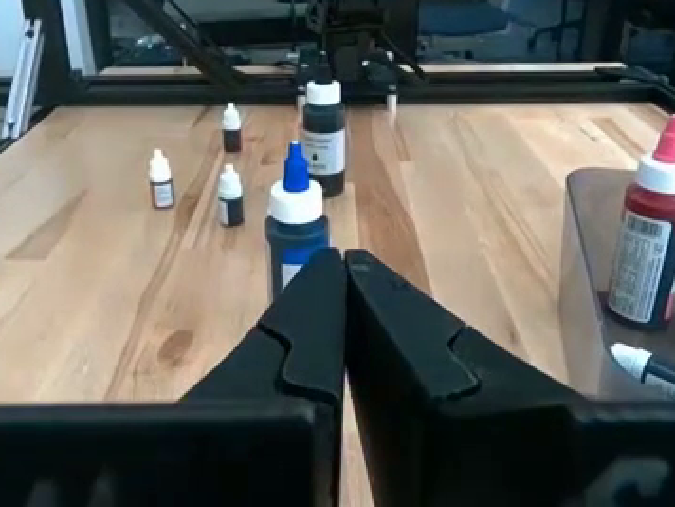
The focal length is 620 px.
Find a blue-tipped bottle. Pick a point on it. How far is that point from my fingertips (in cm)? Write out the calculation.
Where the fingertips would meet: at (346, 272), depth ≈ 10.9 cm
Blue-tipped bottle: at (298, 223), depth ≈ 31.4 cm
Ahead = object depth - fingertip depth = 31.4 - 10.9 = 20.5 cm
Right of the fingertips ≈ -0.5 cm
Down from the fingertips ≈ 1.0 cm
Distance = √(ahead² + right² + down²) = √(20.5² + (-0.5)² + 1.0²) = 20.5 cm
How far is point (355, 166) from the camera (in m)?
0.583
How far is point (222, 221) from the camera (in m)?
0.487
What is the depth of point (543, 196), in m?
0.516
